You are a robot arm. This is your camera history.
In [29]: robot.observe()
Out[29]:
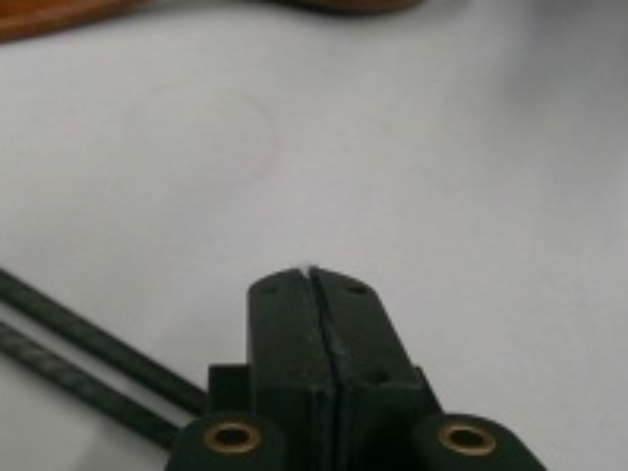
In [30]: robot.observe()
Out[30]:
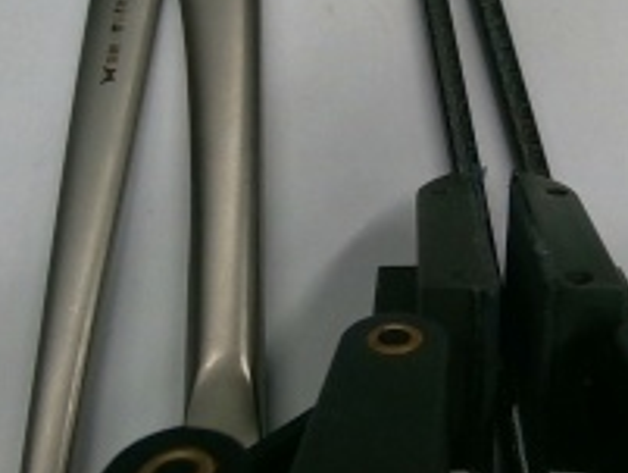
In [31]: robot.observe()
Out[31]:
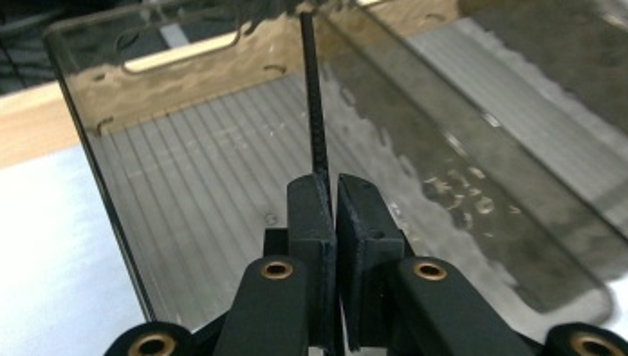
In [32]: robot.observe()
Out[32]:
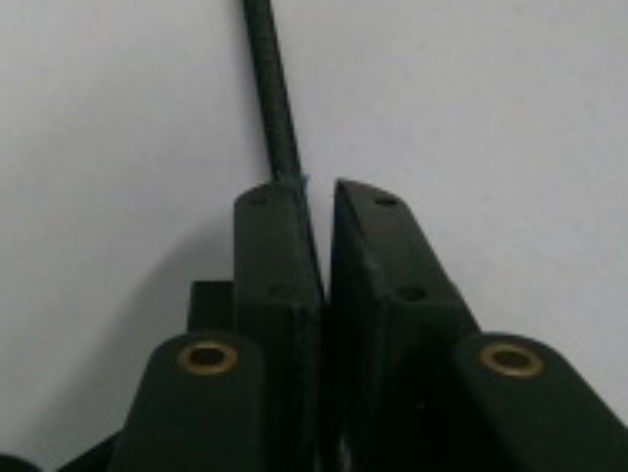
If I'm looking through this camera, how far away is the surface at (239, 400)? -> About 64 mm.
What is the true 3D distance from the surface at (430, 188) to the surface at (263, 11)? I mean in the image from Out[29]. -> About 80 mm.
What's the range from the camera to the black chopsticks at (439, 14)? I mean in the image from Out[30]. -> About 128 mm.
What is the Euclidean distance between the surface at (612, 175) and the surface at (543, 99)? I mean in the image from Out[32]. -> About 18 mm.
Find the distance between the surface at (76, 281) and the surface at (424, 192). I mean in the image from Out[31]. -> About 200 mm.
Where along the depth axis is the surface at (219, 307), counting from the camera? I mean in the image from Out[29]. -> About 152 mm.
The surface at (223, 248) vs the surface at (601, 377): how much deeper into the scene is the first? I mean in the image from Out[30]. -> About 43 mm.
